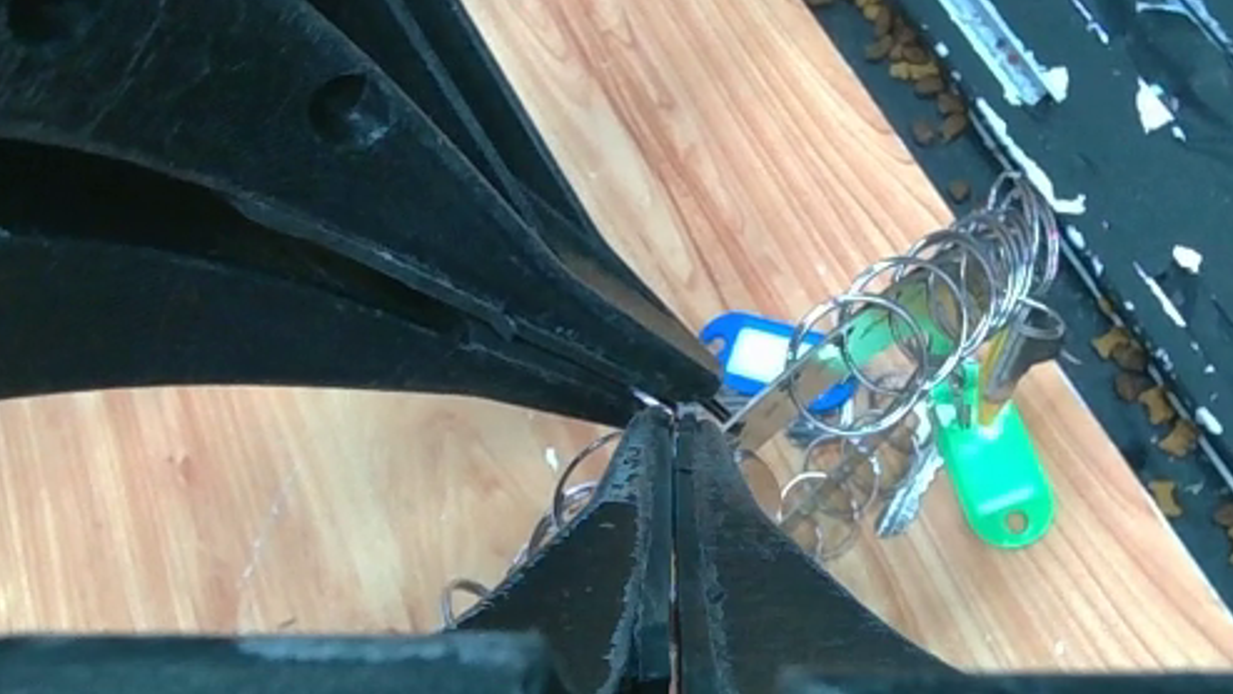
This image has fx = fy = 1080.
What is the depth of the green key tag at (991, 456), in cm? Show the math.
True span ≈ 2.2 cm
Endpoints: (950, 472), (1032, 442)
Span in the image = √((1032 - 950)² + (472 - 442)²) = 87 px
Distance from the camera = focal length · true span / span in the image = 1080 · 2.2 / 87 = 27.3 cm
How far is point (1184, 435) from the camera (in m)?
0.28
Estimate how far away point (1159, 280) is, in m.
0.28
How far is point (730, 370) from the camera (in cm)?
30.9
